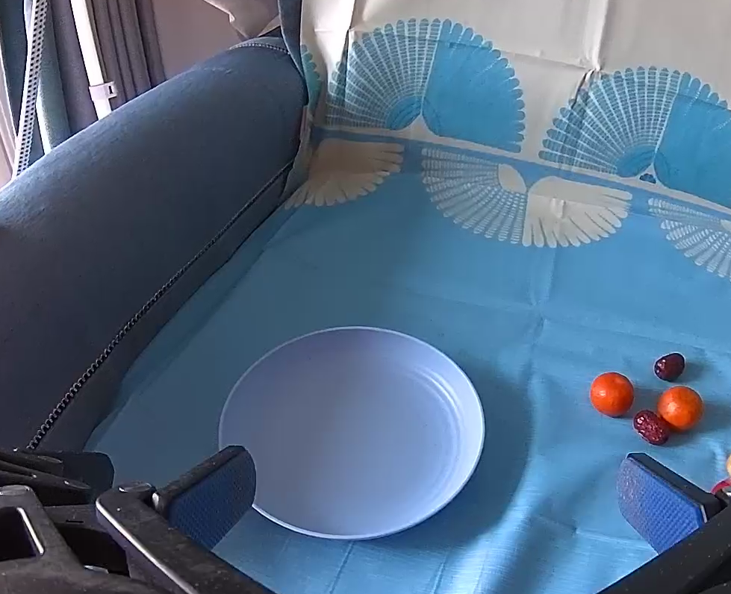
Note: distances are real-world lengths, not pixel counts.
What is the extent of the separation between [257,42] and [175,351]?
47.1 cm

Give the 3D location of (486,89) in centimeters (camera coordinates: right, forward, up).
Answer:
(13.9, 63.0, 25.1)

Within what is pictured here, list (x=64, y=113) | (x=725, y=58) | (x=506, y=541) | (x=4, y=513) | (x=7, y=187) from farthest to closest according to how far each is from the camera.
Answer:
(x=64, y=113) > (x=725, y=58) > (x=7, y=187) > (x=506, y=541) > (x=4, y=513)

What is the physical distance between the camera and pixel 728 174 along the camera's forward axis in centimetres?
56.3

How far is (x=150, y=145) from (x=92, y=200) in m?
0.097

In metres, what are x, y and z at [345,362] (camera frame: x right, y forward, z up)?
(-0.017, 0.449, -0.052)

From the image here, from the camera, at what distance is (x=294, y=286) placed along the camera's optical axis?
1.761 feet

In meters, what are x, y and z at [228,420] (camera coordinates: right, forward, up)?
(-0.101, 0.394, -0.088)

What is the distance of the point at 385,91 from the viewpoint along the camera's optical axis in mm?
665

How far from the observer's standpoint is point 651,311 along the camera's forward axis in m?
0.483

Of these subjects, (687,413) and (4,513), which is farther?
(687,413)

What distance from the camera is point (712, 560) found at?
6.0 cm

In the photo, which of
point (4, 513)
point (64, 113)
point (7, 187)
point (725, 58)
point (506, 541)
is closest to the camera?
point (4, 513)

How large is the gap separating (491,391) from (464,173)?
0.330m

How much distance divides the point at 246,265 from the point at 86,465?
41.5 cm

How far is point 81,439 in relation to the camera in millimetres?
393

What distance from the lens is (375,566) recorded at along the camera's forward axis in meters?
0.325

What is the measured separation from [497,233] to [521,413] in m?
0.244

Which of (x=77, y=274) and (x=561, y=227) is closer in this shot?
(x=77, y=274)

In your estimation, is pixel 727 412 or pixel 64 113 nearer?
pixel 727 412

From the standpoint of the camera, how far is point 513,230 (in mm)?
594

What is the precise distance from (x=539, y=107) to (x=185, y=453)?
532 millimetres

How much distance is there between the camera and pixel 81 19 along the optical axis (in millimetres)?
704
